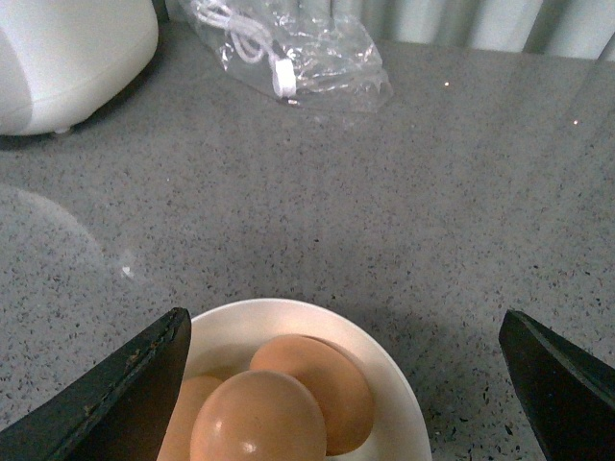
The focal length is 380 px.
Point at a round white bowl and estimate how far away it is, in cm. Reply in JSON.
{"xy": [229, 331], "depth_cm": 16.7}
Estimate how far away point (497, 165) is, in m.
0.303
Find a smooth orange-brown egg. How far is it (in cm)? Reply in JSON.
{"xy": [338, 386], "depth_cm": 15.0}
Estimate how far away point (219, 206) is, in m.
0.271
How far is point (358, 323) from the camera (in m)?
0.213
